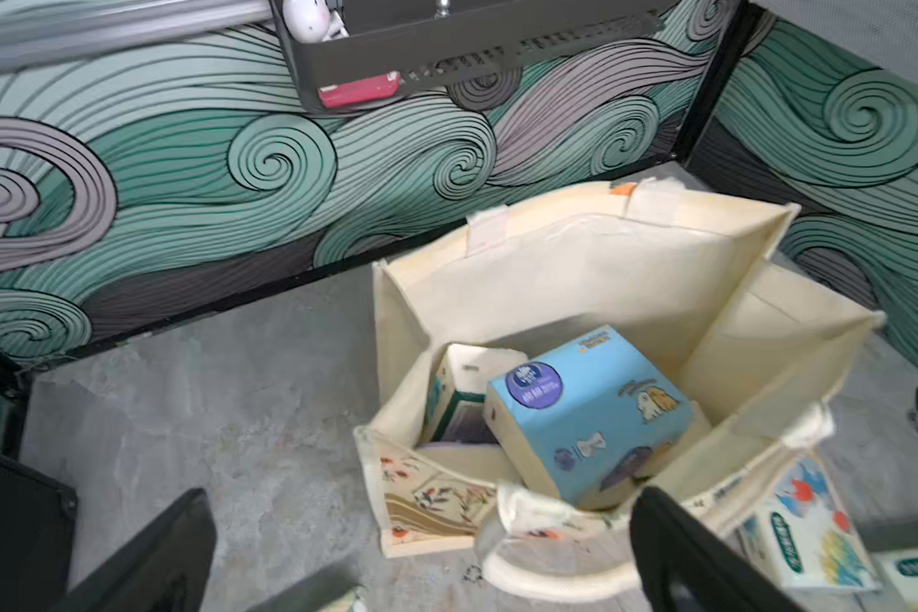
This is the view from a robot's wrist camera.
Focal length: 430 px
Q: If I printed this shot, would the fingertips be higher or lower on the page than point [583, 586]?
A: higher
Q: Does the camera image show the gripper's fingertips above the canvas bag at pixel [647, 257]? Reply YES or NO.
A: NO
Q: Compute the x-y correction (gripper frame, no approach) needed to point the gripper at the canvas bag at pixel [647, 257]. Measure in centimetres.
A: right 20.3 centimeters, down 9.1 centimeters
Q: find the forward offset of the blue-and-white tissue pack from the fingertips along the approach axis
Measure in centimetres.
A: 19.2 centimeters
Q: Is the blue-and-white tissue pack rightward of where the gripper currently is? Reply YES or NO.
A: YES
